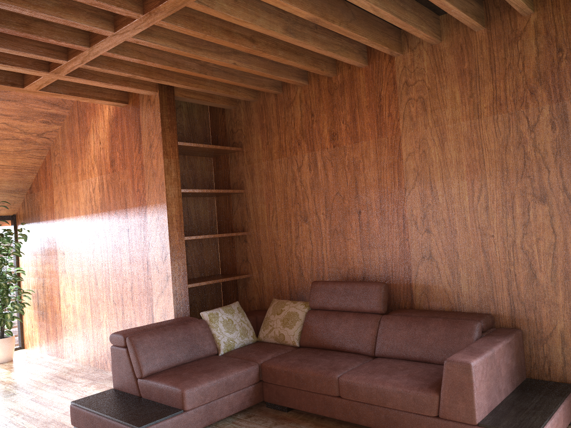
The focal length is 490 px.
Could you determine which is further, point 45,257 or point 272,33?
point 45,257

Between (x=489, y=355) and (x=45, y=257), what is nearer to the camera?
(x=489, y=355)

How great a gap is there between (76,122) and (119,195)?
3.40 feet

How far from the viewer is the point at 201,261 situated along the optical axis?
179 inches

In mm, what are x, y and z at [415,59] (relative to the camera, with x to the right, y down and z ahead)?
(820, -1054, 3319)

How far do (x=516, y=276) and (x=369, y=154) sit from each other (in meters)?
1.28

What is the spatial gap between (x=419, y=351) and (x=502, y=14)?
2075 mm

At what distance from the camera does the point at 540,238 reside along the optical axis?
112 inches

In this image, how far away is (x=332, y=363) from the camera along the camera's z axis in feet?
10.00

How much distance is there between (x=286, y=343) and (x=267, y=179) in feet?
4.64

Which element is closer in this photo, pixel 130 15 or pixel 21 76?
pixel 130 15

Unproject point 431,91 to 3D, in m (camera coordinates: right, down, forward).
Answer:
(0.91, -0.82, 3.25)

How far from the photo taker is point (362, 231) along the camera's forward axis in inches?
143

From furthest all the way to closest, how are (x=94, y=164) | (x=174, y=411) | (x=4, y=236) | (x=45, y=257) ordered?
(x=4, y=236), (x=45, y=257), (x=94, y=164), (x=174, y=411)

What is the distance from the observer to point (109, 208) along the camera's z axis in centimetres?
437

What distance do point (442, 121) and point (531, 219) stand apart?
2.72 ft

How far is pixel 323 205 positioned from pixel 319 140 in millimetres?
516

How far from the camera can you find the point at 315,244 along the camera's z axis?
3.93 metres

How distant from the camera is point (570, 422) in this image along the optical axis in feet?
8.70

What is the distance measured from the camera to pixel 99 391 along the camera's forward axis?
388 centimetres

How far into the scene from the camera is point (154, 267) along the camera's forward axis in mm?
3933

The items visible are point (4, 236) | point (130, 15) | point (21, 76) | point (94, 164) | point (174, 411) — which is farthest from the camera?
point (4, 236)

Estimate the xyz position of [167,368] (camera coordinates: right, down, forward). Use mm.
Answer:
(-822, 982, 3209)
